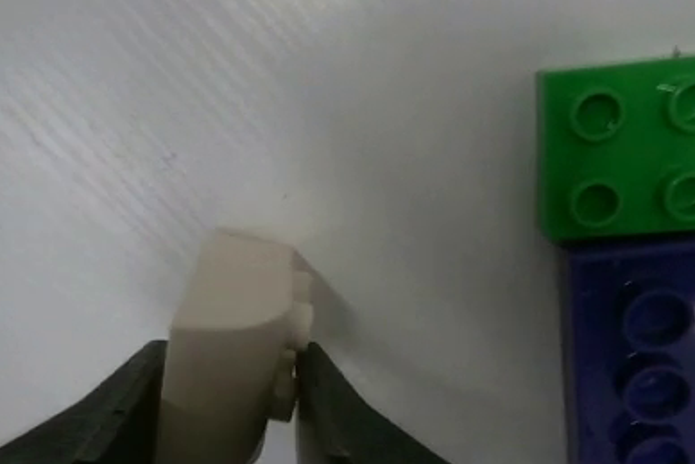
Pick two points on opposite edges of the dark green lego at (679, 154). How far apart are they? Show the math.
Real span ≈ 3.1 cm
Edge pixels: (670, 58), (686, 229)
Apparent span = √((686 - 670)² + (229 - 58)²) = 172 px
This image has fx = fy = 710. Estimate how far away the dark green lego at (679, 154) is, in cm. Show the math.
Distance = focal length × real span / apparent span = 710 × 3.1 / 172 = 12.8 cm
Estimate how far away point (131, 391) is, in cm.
11.1
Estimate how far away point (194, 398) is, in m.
0.12
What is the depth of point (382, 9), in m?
0.13
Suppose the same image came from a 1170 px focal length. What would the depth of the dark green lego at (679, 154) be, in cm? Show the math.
Distance = focal length × real span / apparent span = 1170 × 3.1 / 172 = 21.1 cm
